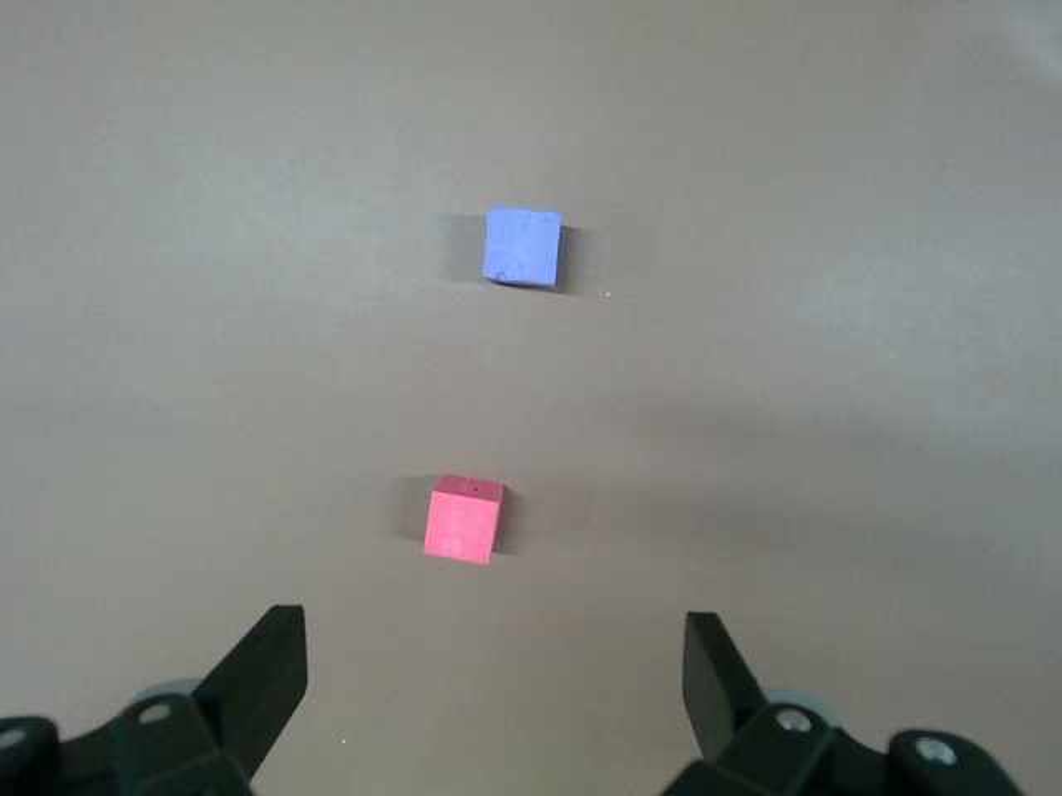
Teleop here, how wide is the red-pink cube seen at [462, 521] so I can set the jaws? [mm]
About 63mm across.

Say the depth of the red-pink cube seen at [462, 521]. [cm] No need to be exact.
About 57cm.

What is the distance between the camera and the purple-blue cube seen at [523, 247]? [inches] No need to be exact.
It's 21in away.

